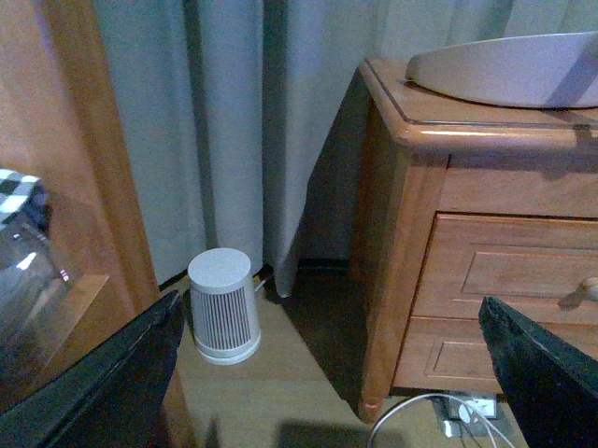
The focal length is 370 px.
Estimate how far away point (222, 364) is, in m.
0.726
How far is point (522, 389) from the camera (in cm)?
8.3
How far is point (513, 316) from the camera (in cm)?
8.9
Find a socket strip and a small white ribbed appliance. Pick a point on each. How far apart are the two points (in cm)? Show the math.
Socket strip: at (463, 411), depth ≈ 59.7 cm
Small white ribbed appliance: at (225, 305), depth ≈ 69.4 cm
Gap across the image ≈ 43.0 cm
Depth gap = 69.4 − 59.7 = 9.7 cm
Distance = √(gap across the image² + depth gap²) = √(43.0² + 9.7²) = 44.1 cm
